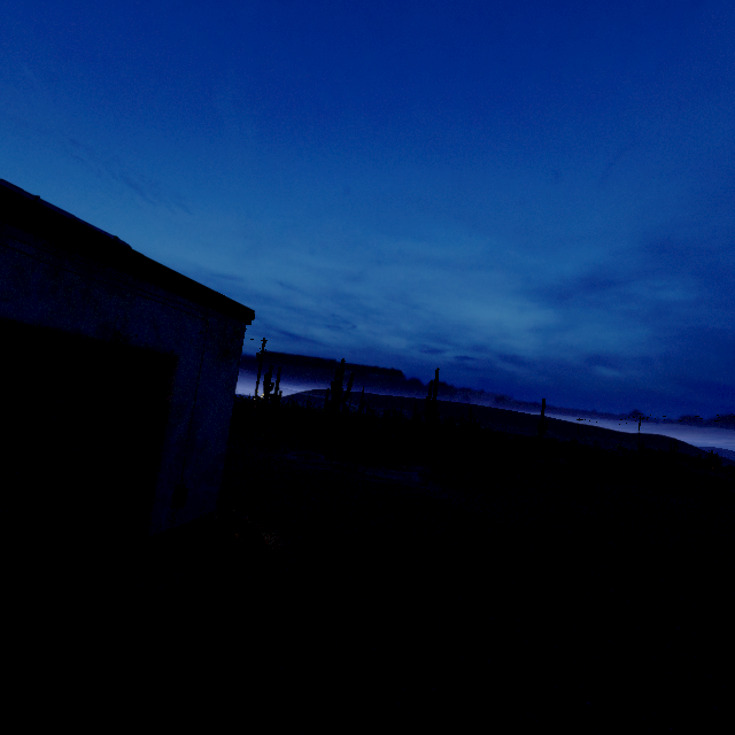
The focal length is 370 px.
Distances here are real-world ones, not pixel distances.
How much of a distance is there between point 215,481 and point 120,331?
2.95 metres

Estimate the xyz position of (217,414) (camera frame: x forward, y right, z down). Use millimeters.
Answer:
(5879, -2397, 744)

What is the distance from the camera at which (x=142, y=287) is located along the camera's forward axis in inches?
171

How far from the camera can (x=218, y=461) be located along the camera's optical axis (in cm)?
602

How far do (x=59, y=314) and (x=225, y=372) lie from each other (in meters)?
2.62

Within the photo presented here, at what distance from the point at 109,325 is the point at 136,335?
0.35 m

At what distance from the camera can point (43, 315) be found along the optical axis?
11.0ft

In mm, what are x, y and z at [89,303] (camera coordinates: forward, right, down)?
(3758, -2848, -652)

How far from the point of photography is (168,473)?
5000mm

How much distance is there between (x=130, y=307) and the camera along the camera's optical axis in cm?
421

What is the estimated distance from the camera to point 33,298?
329cm

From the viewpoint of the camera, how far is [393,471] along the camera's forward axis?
67.7ft

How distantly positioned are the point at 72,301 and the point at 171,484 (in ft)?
8.87

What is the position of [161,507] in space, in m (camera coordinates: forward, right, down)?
(4.94, -2.77, 1.87)

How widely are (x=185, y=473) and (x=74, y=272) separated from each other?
3019 mm

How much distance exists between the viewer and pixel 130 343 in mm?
4258

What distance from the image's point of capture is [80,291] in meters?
3.67

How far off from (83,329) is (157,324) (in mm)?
924
